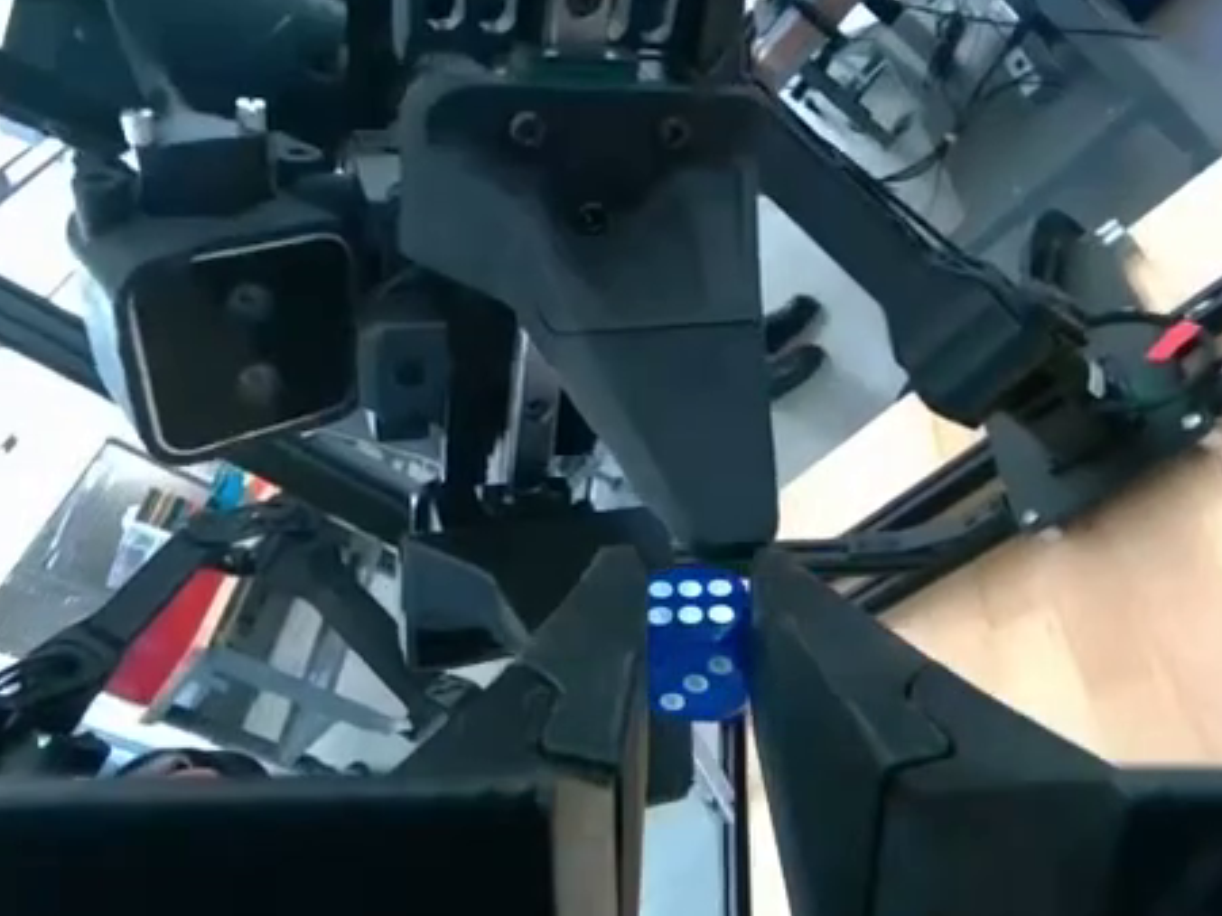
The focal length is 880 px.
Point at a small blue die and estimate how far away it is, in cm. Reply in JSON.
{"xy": [697, 594], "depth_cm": 10.3}
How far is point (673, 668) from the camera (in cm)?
10.1
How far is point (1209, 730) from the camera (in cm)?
42.6
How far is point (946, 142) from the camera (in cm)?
211.1
